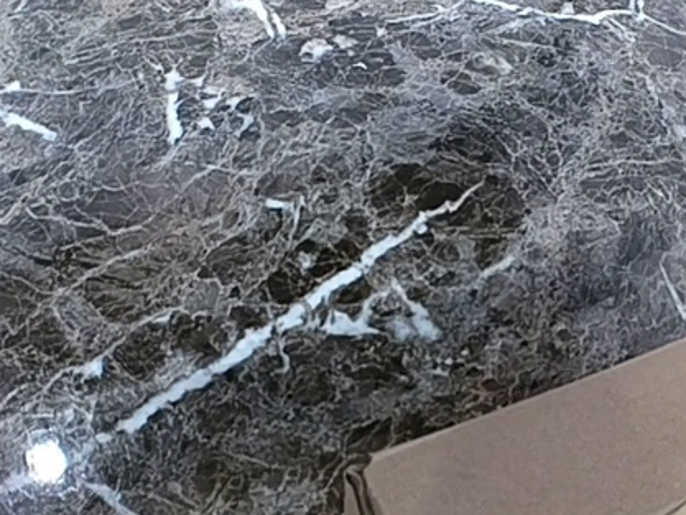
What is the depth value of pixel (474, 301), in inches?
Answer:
8.6 in
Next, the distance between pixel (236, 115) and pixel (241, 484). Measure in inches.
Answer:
5.8 in
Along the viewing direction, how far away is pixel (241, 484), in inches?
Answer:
7.2 in
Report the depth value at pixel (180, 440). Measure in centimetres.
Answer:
18.6 cm
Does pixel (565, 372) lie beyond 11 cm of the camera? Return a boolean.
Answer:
true
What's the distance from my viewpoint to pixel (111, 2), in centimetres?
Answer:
25.0 cm
